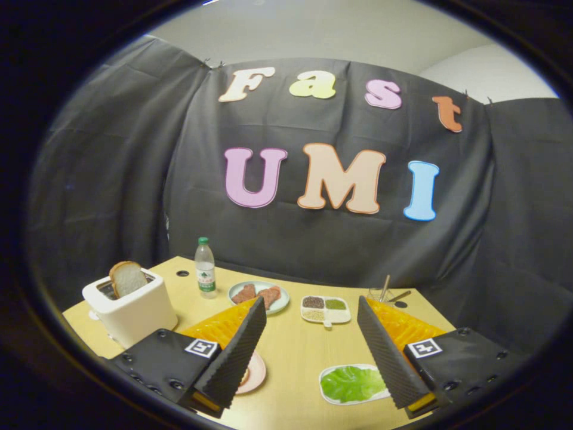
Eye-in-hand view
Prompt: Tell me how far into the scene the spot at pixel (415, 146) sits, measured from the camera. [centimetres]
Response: 73.1 centimetres

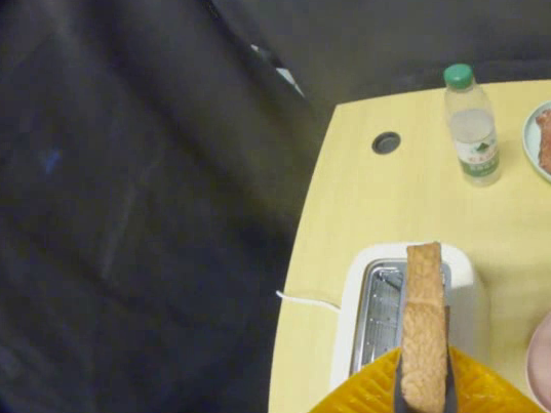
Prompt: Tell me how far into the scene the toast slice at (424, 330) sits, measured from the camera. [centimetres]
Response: 10.5 centimetres

